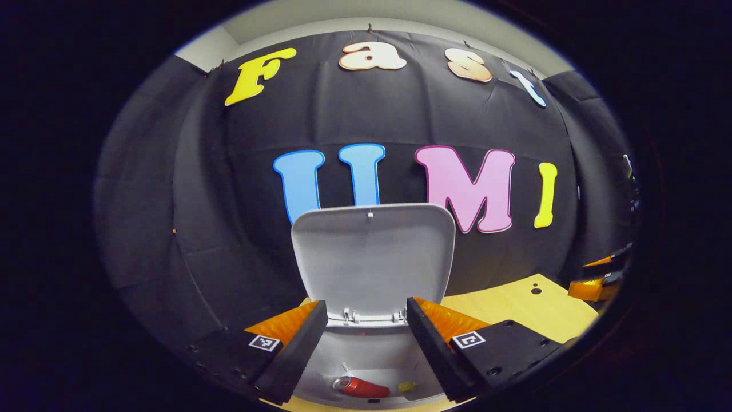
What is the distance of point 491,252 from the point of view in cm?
53.7

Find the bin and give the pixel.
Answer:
(366, 357)

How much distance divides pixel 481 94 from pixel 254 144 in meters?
0.752

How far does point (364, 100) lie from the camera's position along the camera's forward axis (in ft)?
1.365

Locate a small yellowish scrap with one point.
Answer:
(405, 387)

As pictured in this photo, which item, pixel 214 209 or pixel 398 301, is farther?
pixel 214 209

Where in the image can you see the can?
(361, 387)

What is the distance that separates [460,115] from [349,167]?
37.5cm

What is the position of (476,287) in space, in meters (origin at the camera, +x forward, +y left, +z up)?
(0.587, -0.450, -0.349)

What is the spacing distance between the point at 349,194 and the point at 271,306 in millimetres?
679

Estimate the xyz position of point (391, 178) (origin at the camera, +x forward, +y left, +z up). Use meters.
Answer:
(0.478, -0.067, 0.101)

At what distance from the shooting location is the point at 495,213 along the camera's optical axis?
1.611ft

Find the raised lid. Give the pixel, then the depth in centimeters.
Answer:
(373, 257), 20.0 centimeters

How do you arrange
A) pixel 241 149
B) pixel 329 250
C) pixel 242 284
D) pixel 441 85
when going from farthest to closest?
pixel 242 284
pixel 241 149
pixel 441 85
pixel 329 250

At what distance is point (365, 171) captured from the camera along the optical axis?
47.1 cm

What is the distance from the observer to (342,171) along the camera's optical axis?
47.4 cm

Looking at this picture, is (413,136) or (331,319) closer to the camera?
(331,319)

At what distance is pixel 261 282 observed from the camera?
599 millimetres

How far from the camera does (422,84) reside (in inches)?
15.51

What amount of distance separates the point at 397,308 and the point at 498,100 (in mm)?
738

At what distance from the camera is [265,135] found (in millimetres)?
441
